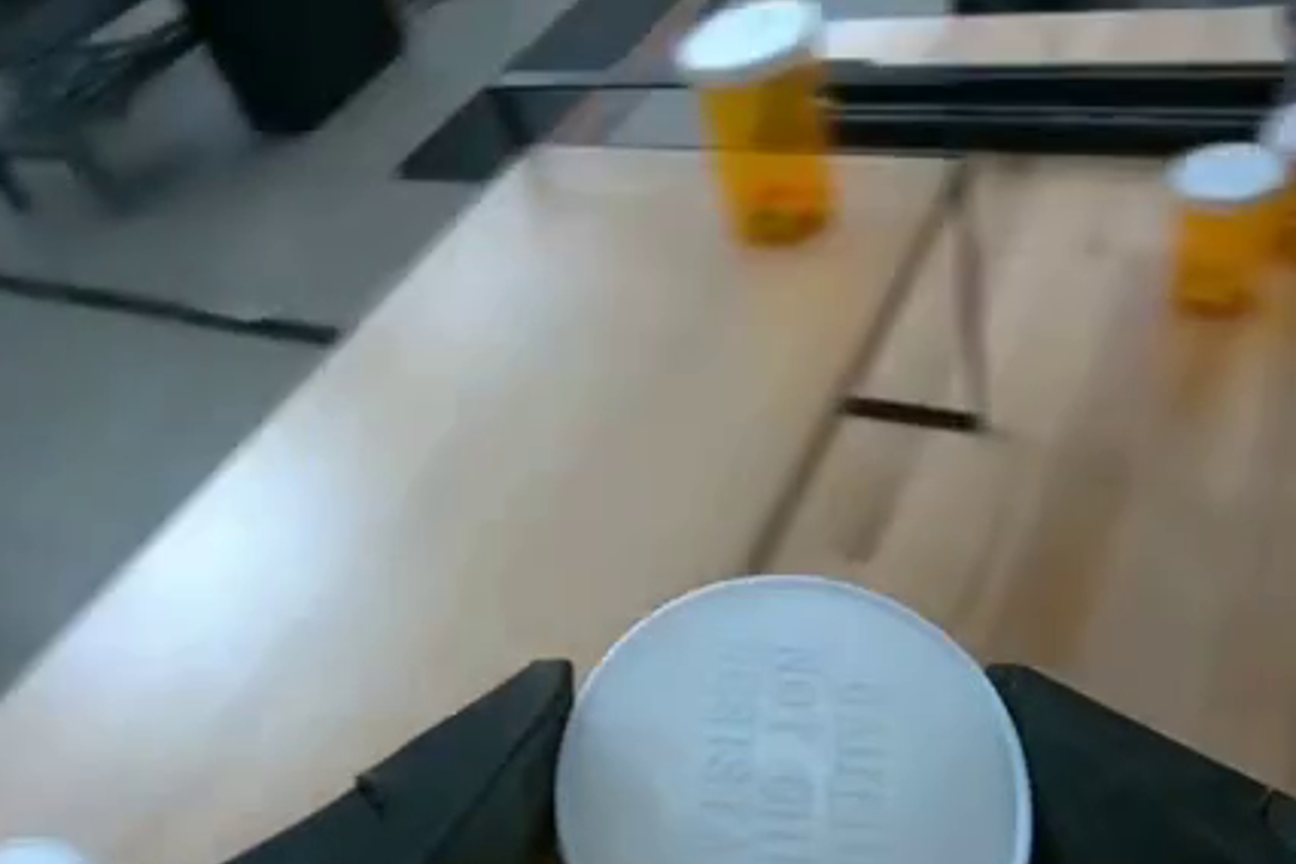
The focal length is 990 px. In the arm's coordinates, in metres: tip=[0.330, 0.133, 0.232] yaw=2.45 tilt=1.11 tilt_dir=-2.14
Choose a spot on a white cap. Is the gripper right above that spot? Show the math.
White cap: at (795, 804)
Where the gripper would land: (797, 711)
Offset right in the image ~ 0.001 m
Offset up in the image ~ -0.016 m
Image right, in the arm's axes = (cos(yaw), sin(yaw)) = (cos(2.45), sin(2.45)) = (-0.770, 0.638)
Image up, in the arm's axes = (-sin(yaw), cos(yaw)) = (-0.638, -0.770)
Move = offset right * image right + offset up * image up = 0.001 * (-0.770, 0.638) + (-0.016) * (-0.638, -0.770) = (0.009, 0.013) m
Goal = tip + move = (0.330, 0.133) + (0.009, 0.013) = (0.339, 0.146) m
Distance to move = sqrt(0.009**2 + 0.013**2) = 0.016 m
Lined up (within 0.02 m)? 0.016 < 0.02, so yes
